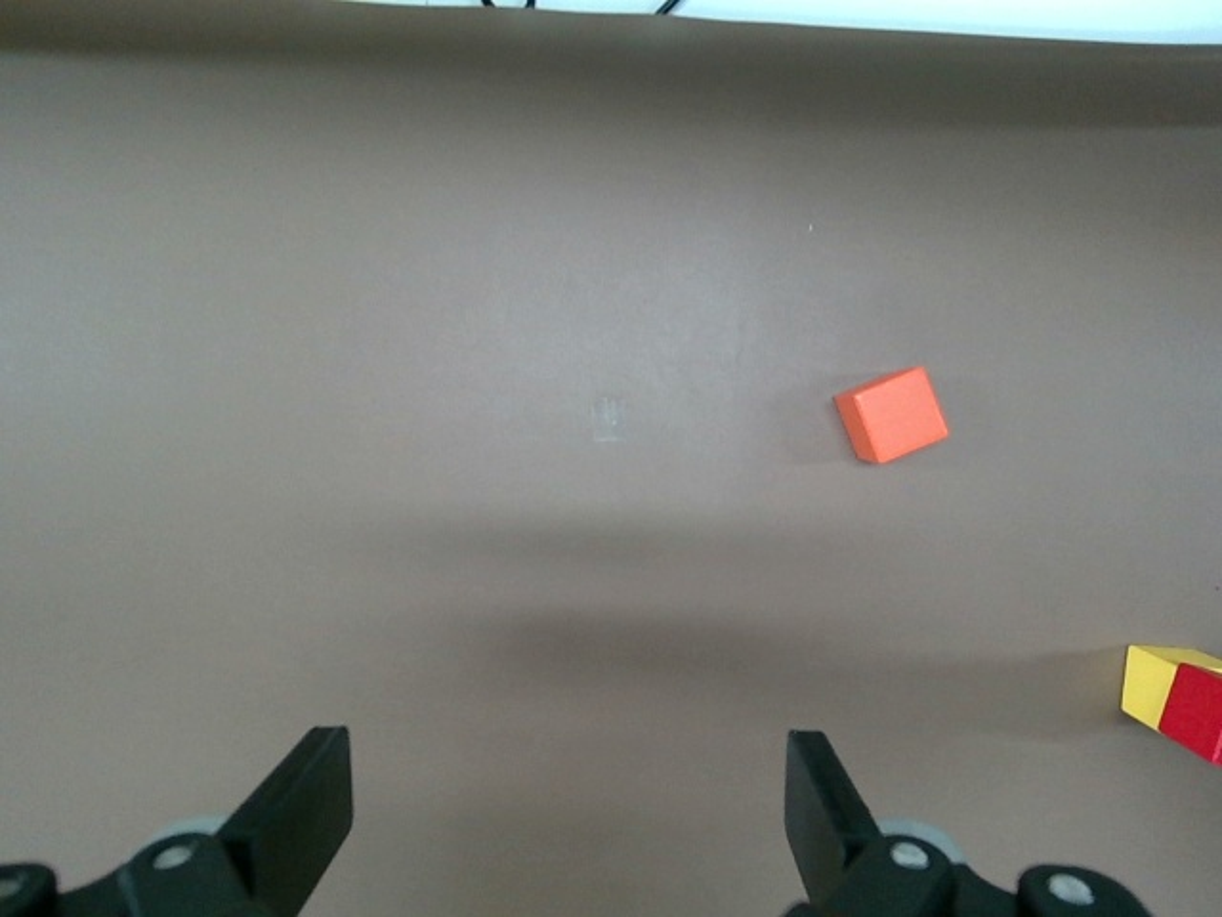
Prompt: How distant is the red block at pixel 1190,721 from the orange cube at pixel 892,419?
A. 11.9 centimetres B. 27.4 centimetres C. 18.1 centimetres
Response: B. 27.4 centimetres

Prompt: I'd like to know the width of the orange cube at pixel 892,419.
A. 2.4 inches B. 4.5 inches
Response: A. 2.4 inches

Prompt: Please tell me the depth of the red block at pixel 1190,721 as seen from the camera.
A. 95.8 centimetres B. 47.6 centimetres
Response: B. 47.6 centimetres

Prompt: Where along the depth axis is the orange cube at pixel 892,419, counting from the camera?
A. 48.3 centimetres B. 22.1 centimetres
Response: A. 48.3 centimetres

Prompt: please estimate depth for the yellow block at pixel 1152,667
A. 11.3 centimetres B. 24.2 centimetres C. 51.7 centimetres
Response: C. 51.7 centimetres

